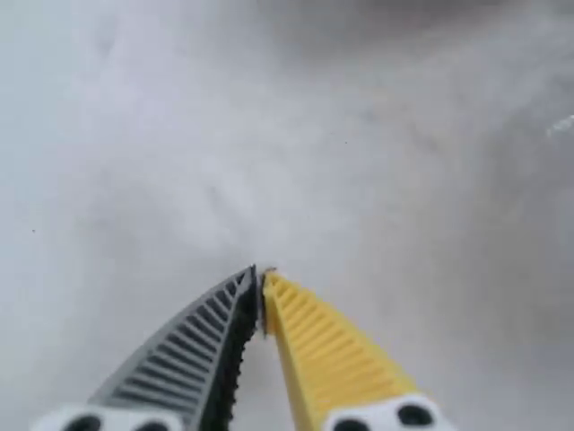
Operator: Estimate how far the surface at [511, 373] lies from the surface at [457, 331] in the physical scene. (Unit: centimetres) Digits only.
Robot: 2
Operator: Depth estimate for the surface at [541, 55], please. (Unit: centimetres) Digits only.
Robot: 14
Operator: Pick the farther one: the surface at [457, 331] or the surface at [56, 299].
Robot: surface at [56, 299]
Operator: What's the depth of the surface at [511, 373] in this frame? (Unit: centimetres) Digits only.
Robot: 13
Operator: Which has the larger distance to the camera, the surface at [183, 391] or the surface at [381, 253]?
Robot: surface at [381, 253]
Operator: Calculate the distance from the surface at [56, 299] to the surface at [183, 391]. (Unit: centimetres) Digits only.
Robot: 14
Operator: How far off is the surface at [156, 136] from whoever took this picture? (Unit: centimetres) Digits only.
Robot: 18
